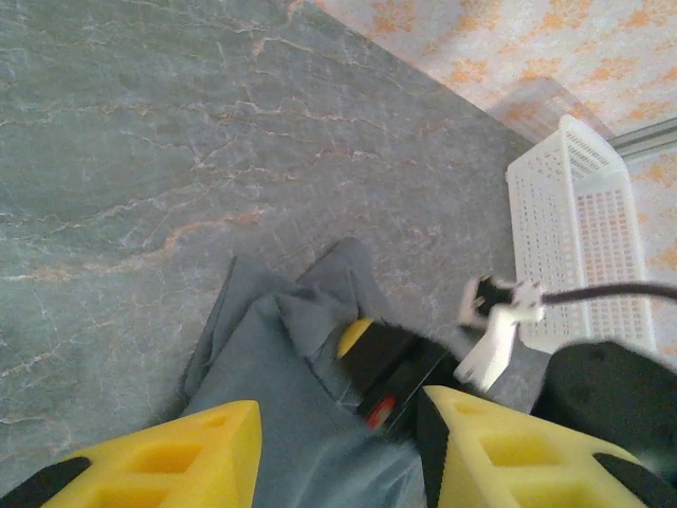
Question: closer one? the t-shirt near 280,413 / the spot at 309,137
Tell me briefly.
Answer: The t-shirt near 280,413 is closest.

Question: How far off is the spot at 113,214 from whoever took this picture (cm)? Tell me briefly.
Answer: 27.9 cm, roughly.

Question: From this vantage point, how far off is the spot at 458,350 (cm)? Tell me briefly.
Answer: 49.3 cm or so.

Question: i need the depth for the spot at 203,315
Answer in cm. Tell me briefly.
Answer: About 30.7 cm from the camera.

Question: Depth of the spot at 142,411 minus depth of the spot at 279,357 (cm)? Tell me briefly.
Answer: Approximately -6.2 cm.

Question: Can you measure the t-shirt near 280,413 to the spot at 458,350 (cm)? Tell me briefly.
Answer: I'd say 25.3 cm.

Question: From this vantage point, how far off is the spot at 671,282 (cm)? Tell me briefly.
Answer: Depth: 63.4 cm.

